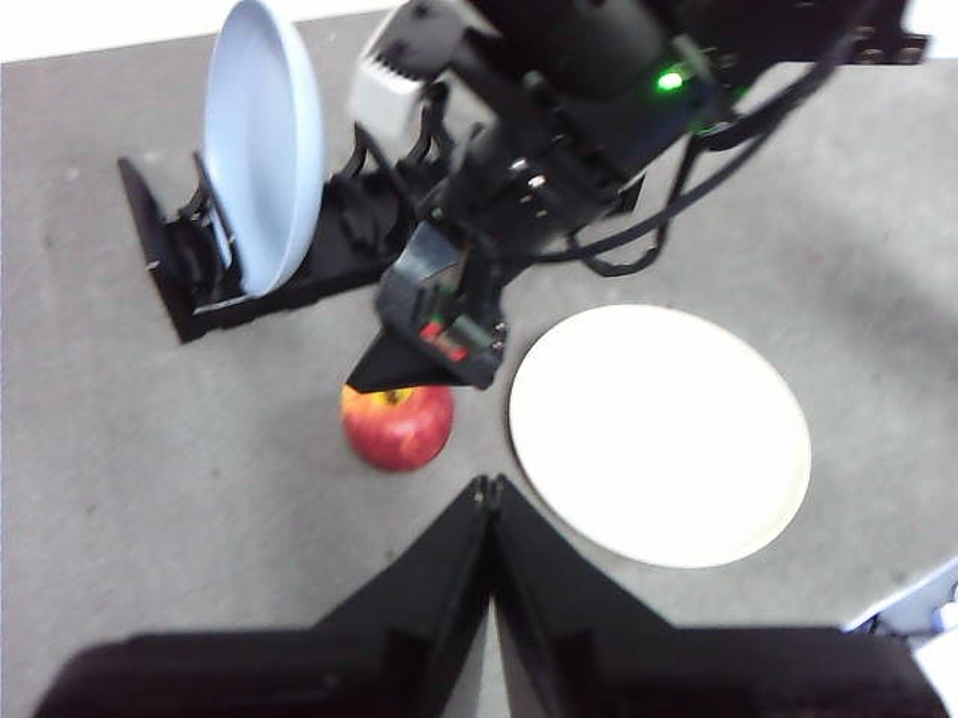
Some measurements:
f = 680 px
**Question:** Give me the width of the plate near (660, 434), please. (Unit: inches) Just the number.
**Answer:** 7.9

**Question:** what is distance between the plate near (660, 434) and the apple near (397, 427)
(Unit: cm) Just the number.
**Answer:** 18.9

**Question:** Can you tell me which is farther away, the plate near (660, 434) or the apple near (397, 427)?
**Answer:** plate

